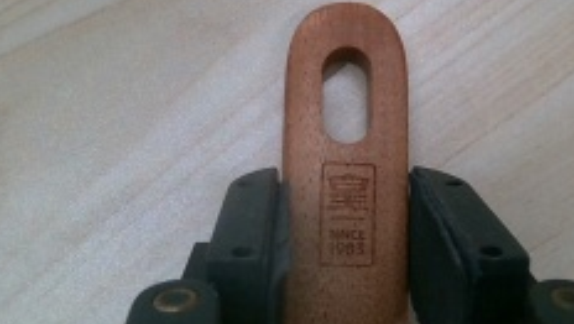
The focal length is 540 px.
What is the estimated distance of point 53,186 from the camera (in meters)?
0.115

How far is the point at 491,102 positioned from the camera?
11.8 cm

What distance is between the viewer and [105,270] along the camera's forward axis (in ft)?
0.366

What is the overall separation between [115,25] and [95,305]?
6.1 cm

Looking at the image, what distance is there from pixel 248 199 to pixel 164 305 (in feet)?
0.082

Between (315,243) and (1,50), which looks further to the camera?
(1,50)

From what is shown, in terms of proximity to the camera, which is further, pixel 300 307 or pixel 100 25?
pixel 100 25

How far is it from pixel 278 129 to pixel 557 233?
0.064 m

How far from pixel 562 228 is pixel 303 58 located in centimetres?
6.7

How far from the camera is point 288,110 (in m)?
0.096

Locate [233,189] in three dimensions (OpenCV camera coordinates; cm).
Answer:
(-0.9, 0.5, 9.1)

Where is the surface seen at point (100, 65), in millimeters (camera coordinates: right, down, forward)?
(-41, -21, 119)

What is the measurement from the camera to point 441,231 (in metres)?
0.079

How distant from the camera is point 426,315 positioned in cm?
8.4

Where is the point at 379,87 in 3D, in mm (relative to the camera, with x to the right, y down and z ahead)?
(16, -13, 95)

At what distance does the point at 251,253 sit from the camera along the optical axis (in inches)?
2.89

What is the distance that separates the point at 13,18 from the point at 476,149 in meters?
0.106

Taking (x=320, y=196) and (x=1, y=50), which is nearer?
(x=320, y=196)

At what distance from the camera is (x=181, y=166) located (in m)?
0.115

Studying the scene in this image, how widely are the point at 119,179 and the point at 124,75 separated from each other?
0.023m

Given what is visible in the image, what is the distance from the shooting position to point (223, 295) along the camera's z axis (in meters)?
0.072
